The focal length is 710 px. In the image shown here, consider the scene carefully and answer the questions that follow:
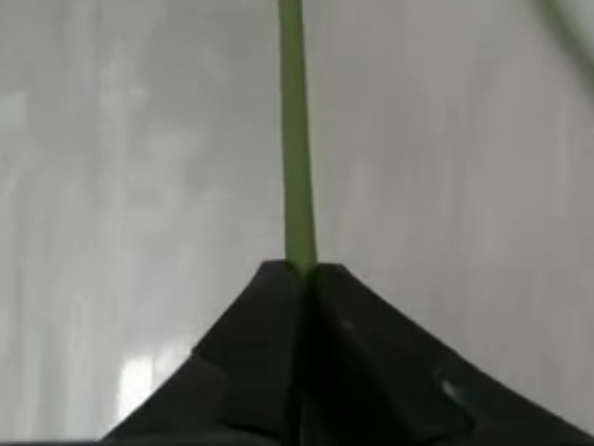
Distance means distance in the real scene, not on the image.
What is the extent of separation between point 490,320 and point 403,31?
0.09 m

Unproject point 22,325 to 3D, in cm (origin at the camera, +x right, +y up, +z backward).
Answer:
(-8.2, -3.0, -20.6)

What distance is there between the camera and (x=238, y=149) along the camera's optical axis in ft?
0.69

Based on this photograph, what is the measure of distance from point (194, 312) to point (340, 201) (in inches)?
2.07

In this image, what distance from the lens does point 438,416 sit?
6.4cm

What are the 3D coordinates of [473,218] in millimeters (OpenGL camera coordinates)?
(48, 1, -201)

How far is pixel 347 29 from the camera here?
0.21m

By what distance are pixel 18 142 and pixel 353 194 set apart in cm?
10.6

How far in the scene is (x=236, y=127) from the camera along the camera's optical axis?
0.21 metres

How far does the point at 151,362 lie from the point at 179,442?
0.560ft

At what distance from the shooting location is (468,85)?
8.14 inches

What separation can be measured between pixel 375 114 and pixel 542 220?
0.06m

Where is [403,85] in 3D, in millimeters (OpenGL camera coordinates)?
(31, 40, -208)

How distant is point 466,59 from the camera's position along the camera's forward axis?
20.8cm

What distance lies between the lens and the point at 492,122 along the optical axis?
0.20m

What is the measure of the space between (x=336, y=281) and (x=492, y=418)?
3.9 centimetres

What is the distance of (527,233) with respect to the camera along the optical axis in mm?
199

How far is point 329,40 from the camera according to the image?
213 mm
